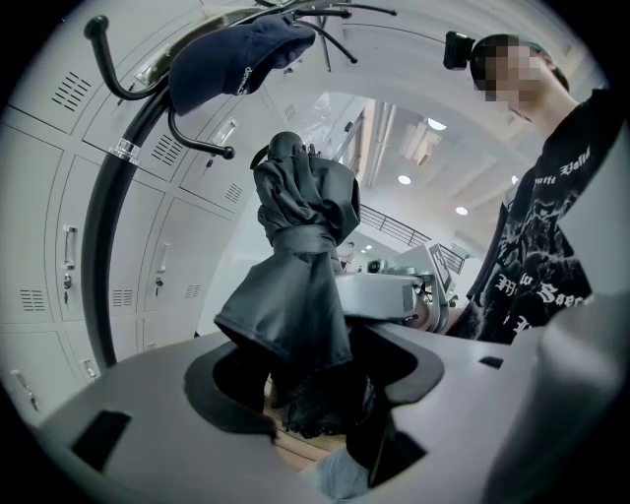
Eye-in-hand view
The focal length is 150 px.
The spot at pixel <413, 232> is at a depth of 537 cm.
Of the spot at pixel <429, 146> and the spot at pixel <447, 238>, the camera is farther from the spot at pixel <447, 238>.
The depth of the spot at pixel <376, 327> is 9 cm.
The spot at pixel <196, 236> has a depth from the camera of 44 cm.
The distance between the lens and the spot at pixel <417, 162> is 381 cm.
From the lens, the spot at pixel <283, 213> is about 9 cm away.
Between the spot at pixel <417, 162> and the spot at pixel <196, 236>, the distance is 576 cm.
